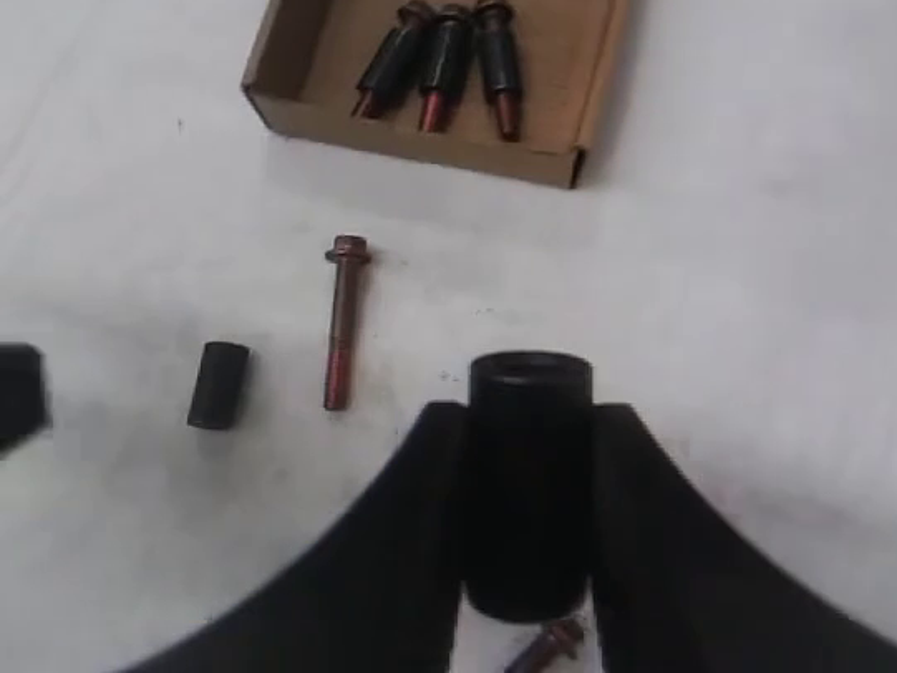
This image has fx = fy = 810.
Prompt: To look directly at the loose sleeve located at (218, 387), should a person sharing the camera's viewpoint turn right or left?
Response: left

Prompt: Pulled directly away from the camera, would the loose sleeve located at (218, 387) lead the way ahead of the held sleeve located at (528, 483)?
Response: yes

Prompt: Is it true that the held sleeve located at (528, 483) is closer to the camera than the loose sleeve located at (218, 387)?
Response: yes

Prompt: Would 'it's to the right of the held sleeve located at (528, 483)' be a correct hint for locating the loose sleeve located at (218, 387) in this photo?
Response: no

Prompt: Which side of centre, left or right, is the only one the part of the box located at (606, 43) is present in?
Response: right

